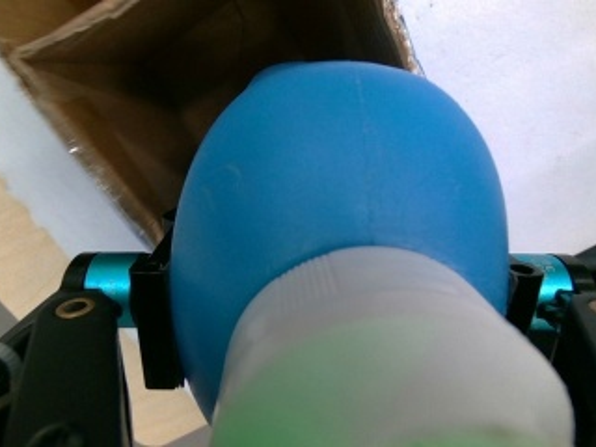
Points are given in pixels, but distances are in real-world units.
The distance from the spot at pixel (548, 181) to the spot at pixel (62, 243) is 37 centimeters.
The distance from the camera to the spot at pixel (561, 209) is 33 centimeters.
Between the spot at pixel (99, 172) and the spot at pixel (12, 267), the one lying at greater depth is the spot at pixel (12, 267).
The scene depth at the spot at pixel (60, 133) is 11 centimeters.
